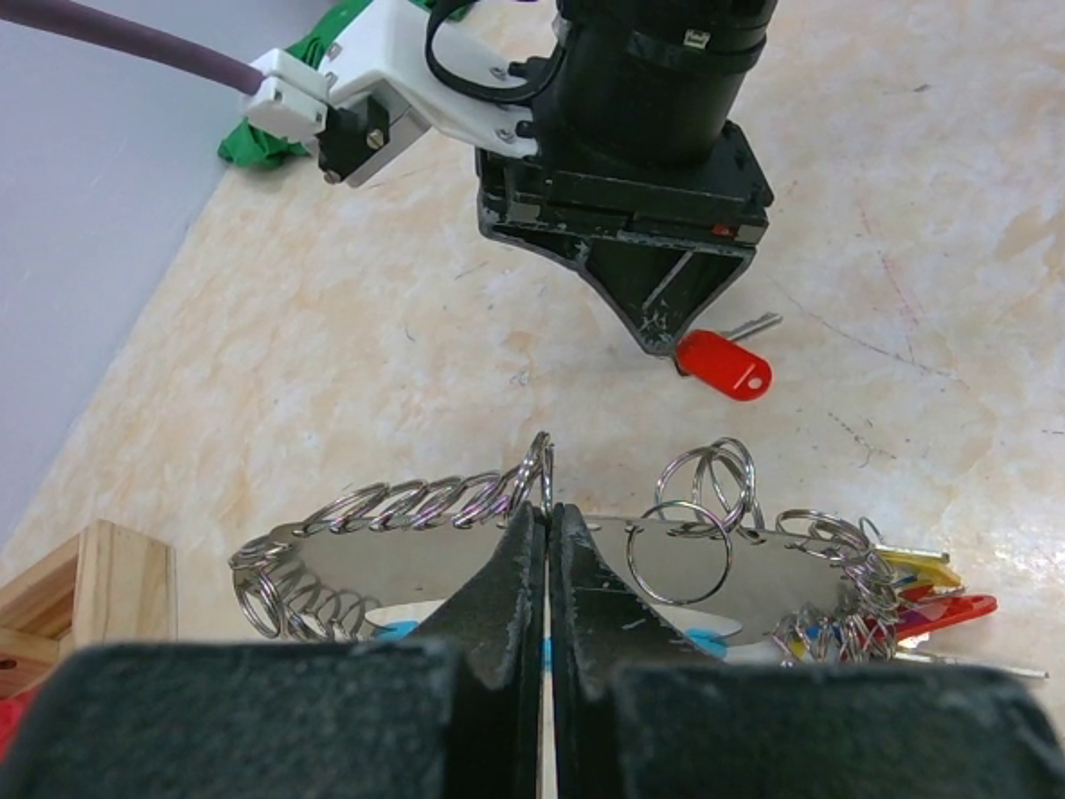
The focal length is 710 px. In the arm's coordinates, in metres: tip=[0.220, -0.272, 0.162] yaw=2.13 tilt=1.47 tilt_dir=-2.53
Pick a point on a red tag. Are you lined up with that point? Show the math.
Red tag: at (707, 355)
Where the gripper would land if it went straight down: (753, 679)
Gap right in the picture ≈ 0.005 m, after correcting for the viewing angle (in raw pixels, the point is left of the landing spot)
Gap up in the picture ≈ 0.141 m
Picture right, in the arm's axes = (cos(yaw), sin(yaw)) = (cos(2.13), sin(2.13)) = (-0.531, 0.848)
Picture up, in the arm's axes = (-sin(yaw), cos(yaw)) = (-0.848, -0.531)
Move = gap right × picture right + gap up × picture up = 0.005 × (-0.531, 0.848) + 0.141 × (-0.848, -0.531) = (-0.122, -0.071) m
Target = tip + move = (0.220, -0.272) + (-0.122, -0.071) = (0.098, -0.343) m
Distance to move = √((-0.122)² + (-0.071)²) = 0.141 m
Lined up (within 0.02 m)? 0.141 ≥ 0.02, so no
